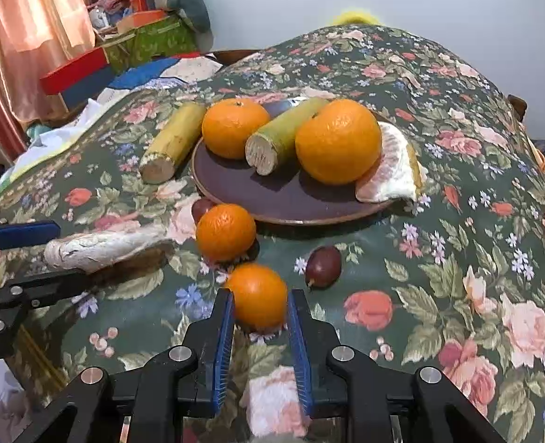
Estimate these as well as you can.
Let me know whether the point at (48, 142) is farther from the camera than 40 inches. No
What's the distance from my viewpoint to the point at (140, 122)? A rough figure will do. Its depth is about 13 inches.
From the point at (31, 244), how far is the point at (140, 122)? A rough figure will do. Approximately 9 inches.
